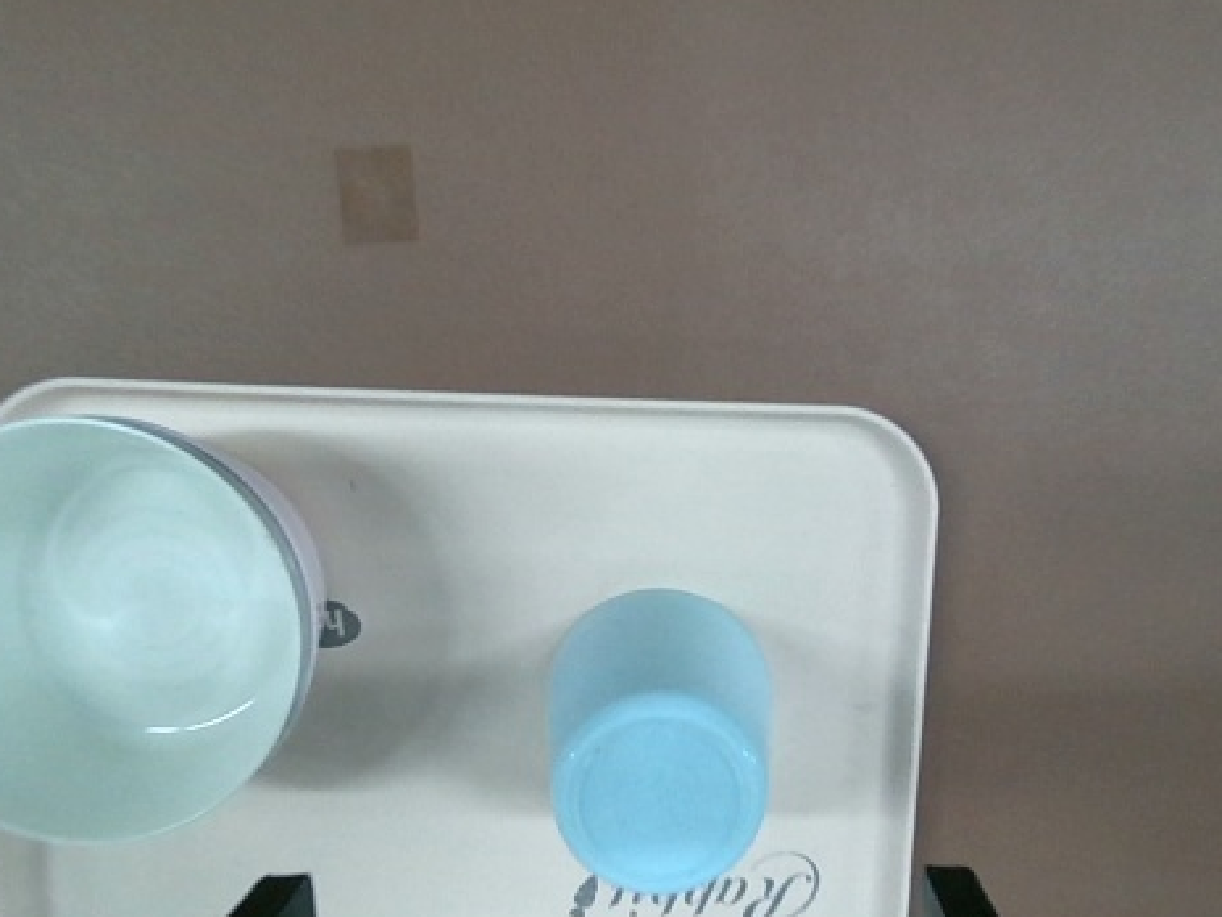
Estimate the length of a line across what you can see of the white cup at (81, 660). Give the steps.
Physical size ≈ 11.9 cm
Edges: (81, 420), (81, 841)
Apparent size = 841 - 420 = 421 px
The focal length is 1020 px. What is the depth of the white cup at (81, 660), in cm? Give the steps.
Distance from the camera = focal length × physical size / apparent size = 1020 × 11.9 / 421 = 28.8 cm
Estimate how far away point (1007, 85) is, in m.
0.324
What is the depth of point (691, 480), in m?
0.335
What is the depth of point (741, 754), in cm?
26.5
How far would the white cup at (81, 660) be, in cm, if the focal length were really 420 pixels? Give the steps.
Distance from the camera = focal length × physical size / apparent size = 420 × 11.9 / 421 = 11.9 cm
